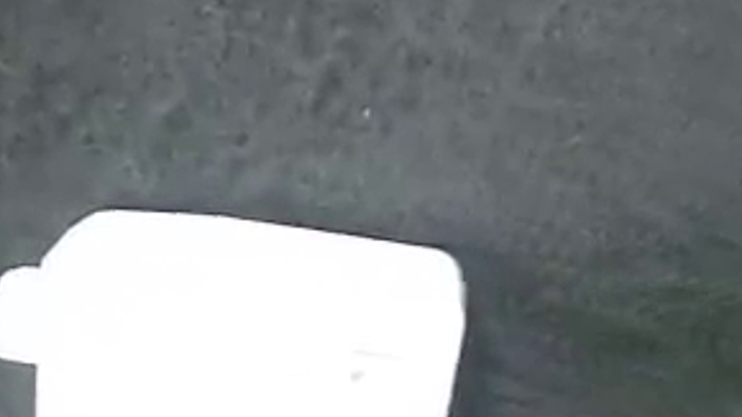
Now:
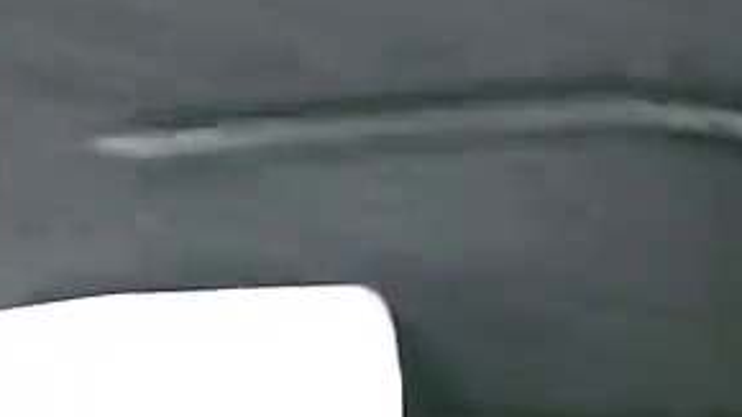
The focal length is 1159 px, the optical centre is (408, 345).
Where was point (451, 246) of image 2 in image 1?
out of view
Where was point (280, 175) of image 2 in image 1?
out of view
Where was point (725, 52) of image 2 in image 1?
out of view
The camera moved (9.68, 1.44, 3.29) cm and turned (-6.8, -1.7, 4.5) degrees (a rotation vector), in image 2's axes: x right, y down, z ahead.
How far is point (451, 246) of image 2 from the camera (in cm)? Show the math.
Same point in image 1: out of view, so can't triangulate
Depth by eye: about 12.4 cm
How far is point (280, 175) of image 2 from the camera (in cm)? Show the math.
Same point in image 1: out of view, so can't triangulate
Depth by eye: about 12.1 cm
